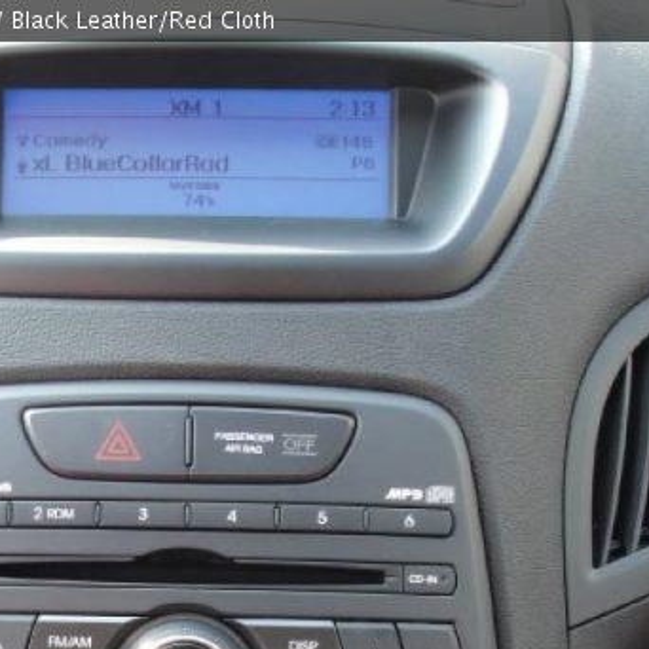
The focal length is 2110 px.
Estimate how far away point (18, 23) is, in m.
0.664
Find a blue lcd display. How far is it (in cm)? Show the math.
Position in the image: (196, 152)
Endpoints: (2, 148), (389, 156)
Size in the image = sqrt((389 - 2)^2 + (156 - 148)^2) = 387 px
True size ≈ 12.4 cm
Distance = focal length * true size / size in the image = 2110 * 12.4 / 387 = 67.6 cm
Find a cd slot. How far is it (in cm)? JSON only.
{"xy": [190, 570], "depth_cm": 66.4}
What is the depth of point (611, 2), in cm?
69.0
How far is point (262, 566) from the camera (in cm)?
66.3
